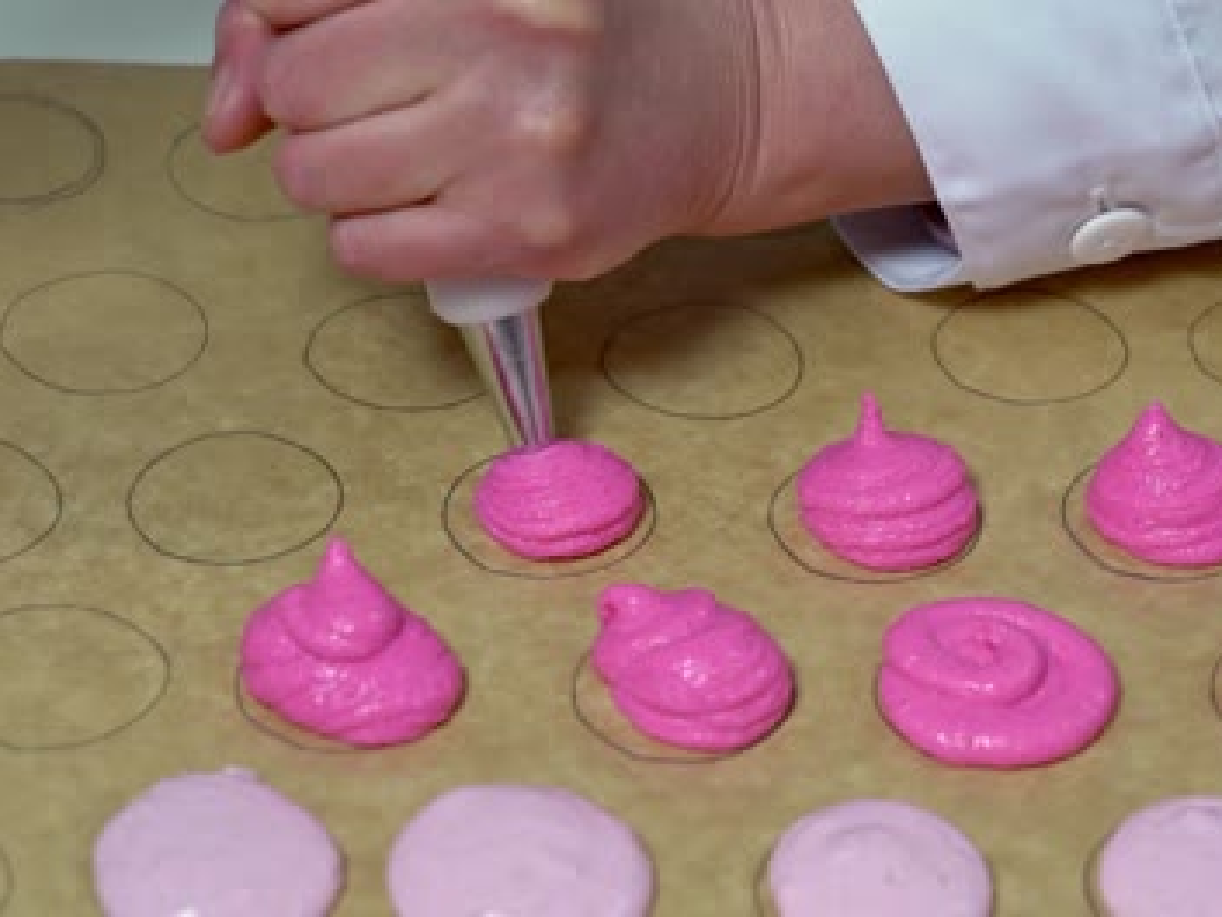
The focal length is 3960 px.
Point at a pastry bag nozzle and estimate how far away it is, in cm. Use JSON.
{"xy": [505, 345], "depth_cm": 69.9}
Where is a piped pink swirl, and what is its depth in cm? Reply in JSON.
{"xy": [994, 682], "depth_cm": 65.3}
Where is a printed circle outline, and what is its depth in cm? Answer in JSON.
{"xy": [237, 557], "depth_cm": 68.9}
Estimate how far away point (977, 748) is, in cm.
64.8
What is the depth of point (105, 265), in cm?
76.4
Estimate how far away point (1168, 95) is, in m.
0.74
